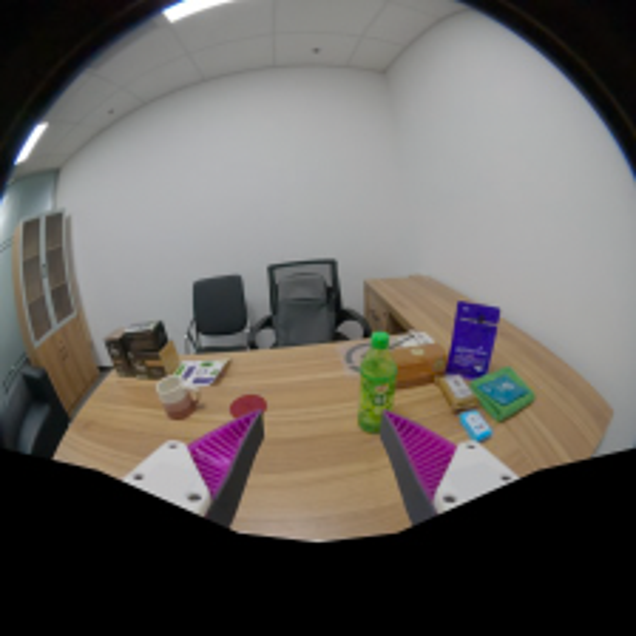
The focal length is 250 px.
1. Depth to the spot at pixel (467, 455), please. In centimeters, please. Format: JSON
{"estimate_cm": 7.6}
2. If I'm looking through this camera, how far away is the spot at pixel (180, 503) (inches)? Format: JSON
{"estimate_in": 2.0}
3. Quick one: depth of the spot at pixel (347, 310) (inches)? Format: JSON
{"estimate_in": 55.1}
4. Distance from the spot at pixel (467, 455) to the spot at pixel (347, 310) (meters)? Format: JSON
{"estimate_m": 1.329}
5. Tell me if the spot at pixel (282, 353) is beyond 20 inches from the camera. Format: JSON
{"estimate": true}
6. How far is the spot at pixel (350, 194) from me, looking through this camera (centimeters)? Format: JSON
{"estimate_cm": 156.4}
